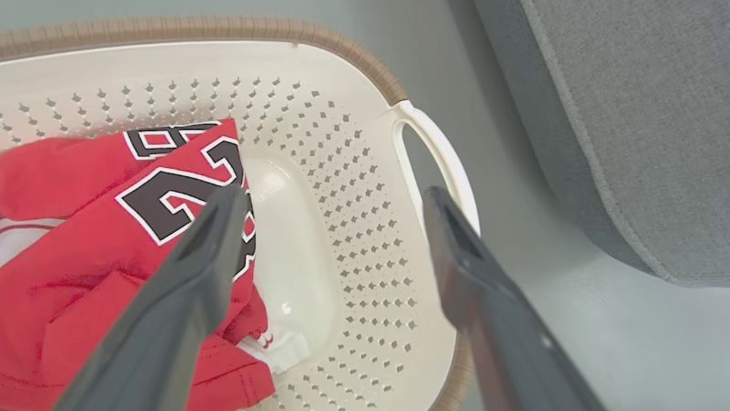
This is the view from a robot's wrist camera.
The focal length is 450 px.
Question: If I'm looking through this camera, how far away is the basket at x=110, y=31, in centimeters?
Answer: 19.9 centimeters or so.

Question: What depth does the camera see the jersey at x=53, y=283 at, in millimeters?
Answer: That's 254 millimeters.

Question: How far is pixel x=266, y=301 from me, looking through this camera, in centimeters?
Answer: 34.8 centimeters from the camera.

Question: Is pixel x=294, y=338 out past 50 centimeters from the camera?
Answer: Nope

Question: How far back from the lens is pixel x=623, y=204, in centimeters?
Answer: About 34.7 centimeters.

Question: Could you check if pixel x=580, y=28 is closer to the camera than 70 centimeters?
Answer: Yep

